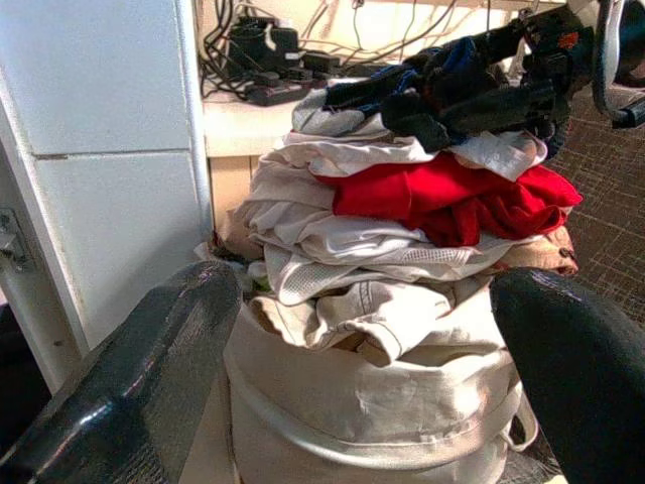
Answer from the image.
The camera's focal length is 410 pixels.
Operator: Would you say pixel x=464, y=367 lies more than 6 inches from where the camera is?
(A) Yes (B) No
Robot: A
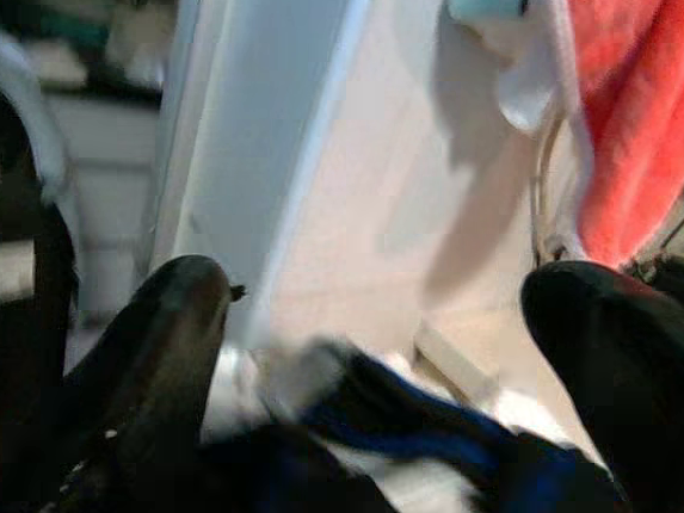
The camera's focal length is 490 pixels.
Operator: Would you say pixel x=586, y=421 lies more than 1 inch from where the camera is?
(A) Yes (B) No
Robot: A
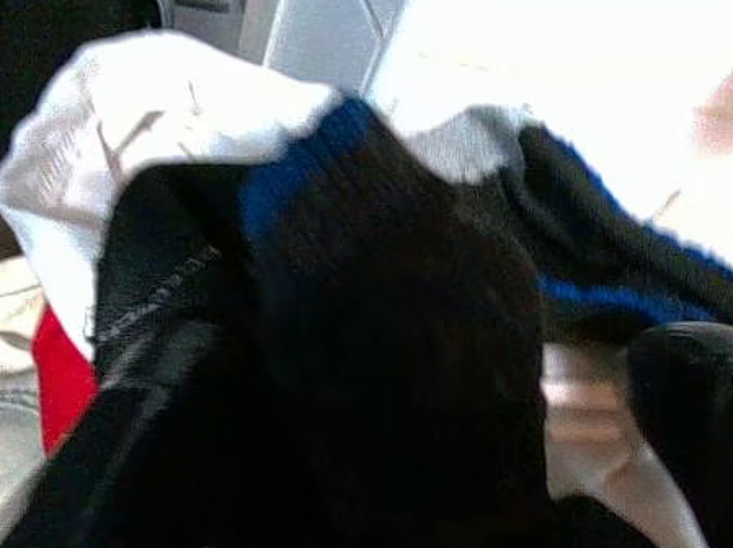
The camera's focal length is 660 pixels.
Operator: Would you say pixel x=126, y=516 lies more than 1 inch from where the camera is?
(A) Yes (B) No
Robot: A
